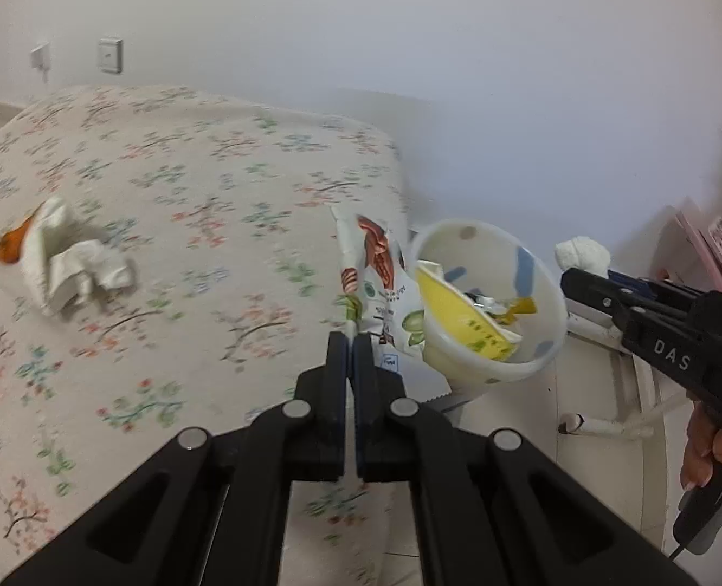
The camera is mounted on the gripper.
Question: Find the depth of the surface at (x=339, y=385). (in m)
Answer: 0.091 m

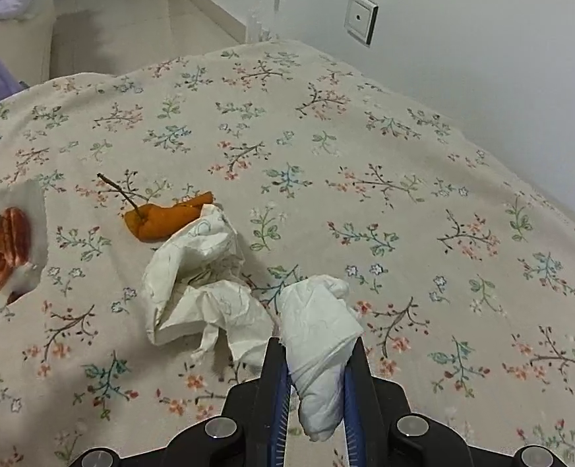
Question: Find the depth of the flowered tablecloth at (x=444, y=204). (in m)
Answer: 0.323 m

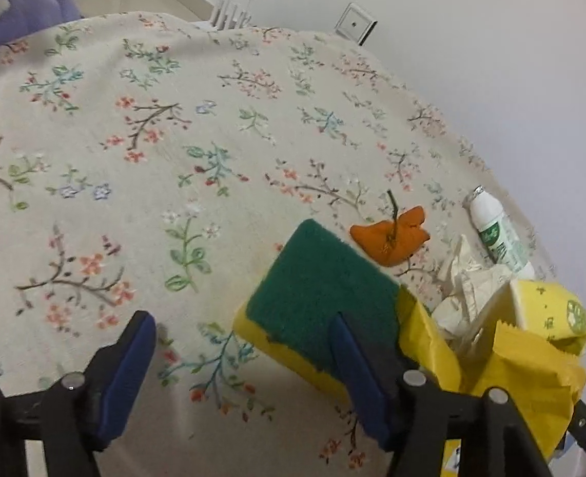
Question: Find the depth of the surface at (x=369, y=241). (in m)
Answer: 0.193 m

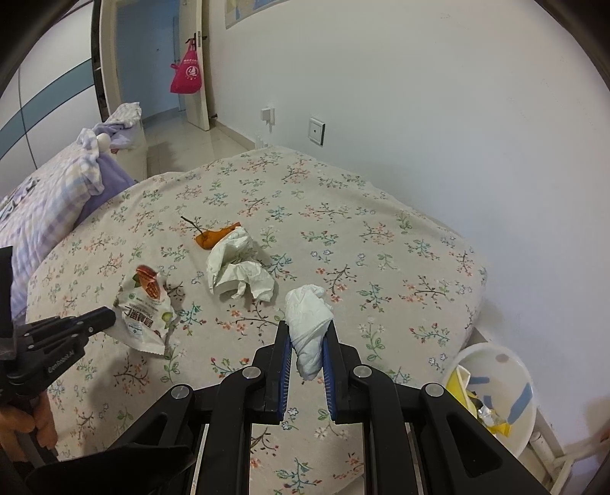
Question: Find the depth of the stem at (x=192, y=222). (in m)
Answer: 0.349 m

